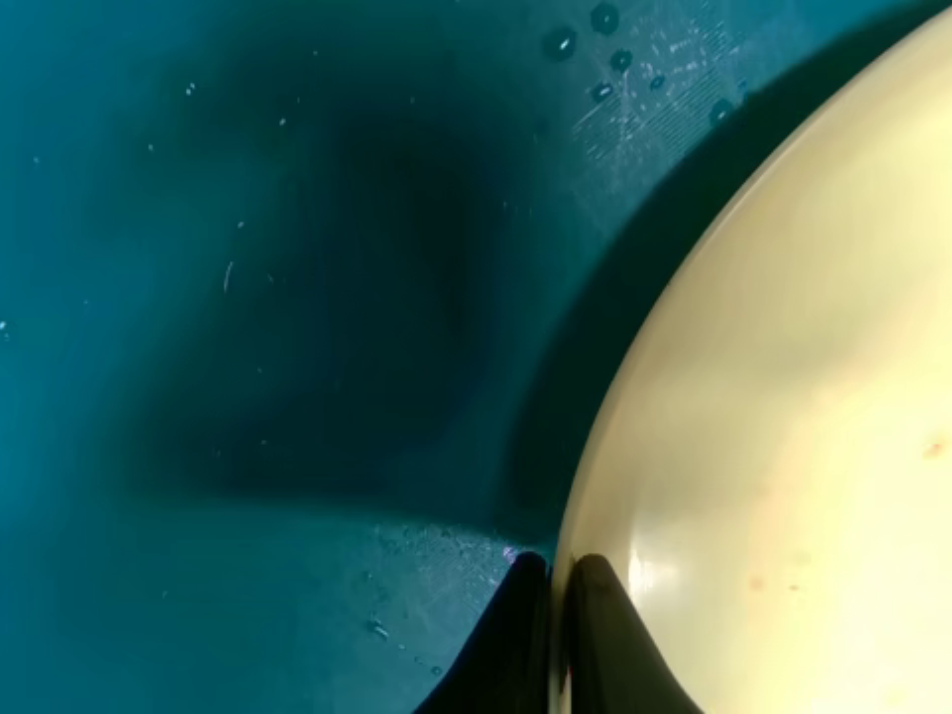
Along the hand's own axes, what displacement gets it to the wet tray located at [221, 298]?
It's 1.8 inches left, 1.6 inches up and 0.5 inches forward in the gripper's frame.

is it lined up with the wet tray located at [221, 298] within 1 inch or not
no

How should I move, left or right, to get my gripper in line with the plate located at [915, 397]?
Pretty sure it's right.

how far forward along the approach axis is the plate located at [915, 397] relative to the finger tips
Close to 0.8 inches.

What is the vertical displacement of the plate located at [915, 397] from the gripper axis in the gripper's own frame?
Moving 0.8 inches up aligns it.

